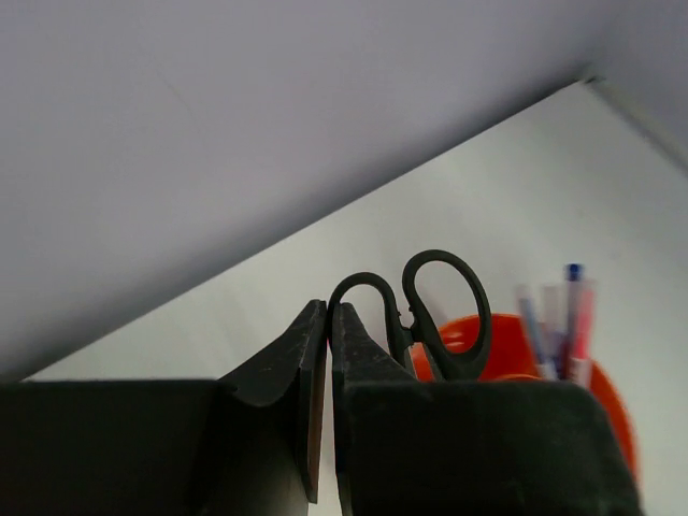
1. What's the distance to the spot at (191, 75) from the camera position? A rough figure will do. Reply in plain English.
The spot at (191, 75) appears at a camera distance of 9 inches.
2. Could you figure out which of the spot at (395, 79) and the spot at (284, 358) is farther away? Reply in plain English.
When the spot at (395, 79) and the spot at (284, 358) are compared by camera distance, the farther is the spot at (395, 79).
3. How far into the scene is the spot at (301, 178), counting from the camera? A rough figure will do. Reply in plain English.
From where the picture was taken, the spot at (301, 178) is about 14 inches away.
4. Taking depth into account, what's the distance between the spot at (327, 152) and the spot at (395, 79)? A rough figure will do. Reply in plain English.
The actual distance between the spot at (327, 152) and the spot at (395, 79) is close to 3 inches.
